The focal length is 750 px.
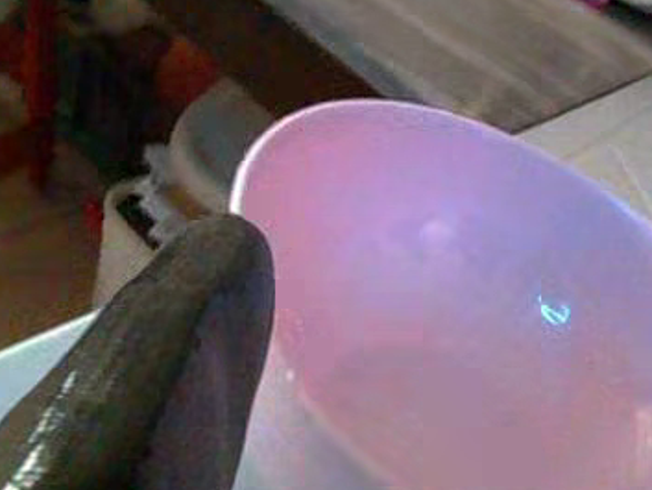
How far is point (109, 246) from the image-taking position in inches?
39.18

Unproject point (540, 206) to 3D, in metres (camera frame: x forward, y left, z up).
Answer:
(0.226, -0.066, 0.012)

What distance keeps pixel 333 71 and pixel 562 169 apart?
22.2cm

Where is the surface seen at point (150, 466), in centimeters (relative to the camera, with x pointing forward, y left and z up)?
(6.4, 1.4, -1.8)

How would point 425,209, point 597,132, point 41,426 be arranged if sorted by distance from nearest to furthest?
point 41,426, point 425,209, point 597,132

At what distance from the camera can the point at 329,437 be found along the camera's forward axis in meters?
0.119

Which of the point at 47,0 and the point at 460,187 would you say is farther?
the point at 47,0

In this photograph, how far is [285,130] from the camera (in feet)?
0.604

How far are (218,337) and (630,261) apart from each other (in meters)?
0.168

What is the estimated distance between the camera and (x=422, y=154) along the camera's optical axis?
218 millimetres

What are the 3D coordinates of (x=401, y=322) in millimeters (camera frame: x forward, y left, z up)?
(229, -23, -23)

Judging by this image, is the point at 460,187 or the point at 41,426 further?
the point at 460,187

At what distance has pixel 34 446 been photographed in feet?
0.207

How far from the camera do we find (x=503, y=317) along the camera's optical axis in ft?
0.765

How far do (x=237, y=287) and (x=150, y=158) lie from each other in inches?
36.52

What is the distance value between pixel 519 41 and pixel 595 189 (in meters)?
0.306

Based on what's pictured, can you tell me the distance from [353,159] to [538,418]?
0.094m

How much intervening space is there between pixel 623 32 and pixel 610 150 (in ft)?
0.869

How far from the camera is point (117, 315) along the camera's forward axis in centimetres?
7.7

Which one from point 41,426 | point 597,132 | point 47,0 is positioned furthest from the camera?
point 47,0

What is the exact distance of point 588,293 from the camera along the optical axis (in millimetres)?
225

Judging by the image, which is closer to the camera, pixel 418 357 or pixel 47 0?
pixel 418 357

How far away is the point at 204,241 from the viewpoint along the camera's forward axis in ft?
0.306
